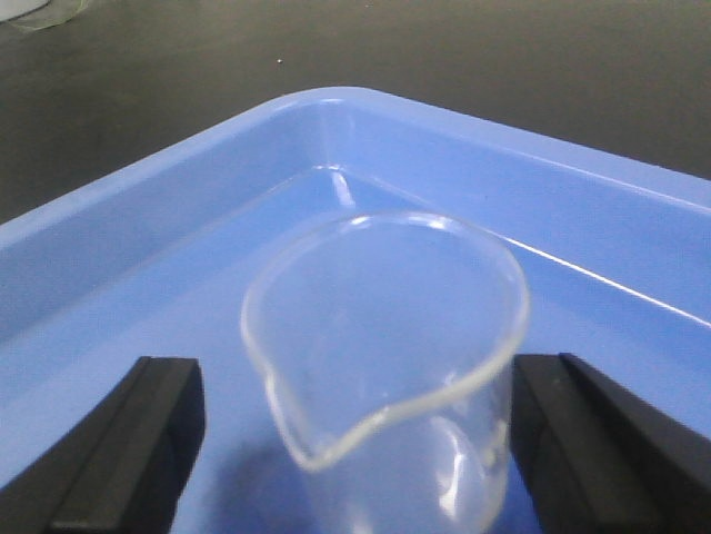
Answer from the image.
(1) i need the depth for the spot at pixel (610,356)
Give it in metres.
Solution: The spot at pixel (610,356) sits about 0.157 metres away.
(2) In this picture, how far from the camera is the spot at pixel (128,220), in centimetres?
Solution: Its depth is about 19.6 centimetres.
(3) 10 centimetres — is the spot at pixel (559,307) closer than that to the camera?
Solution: no
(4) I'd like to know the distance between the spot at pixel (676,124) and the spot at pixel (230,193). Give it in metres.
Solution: 0.209 metres
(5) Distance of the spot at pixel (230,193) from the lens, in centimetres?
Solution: I'd estimate 21.8 centimetres.
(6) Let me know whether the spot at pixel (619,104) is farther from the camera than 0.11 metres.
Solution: yes
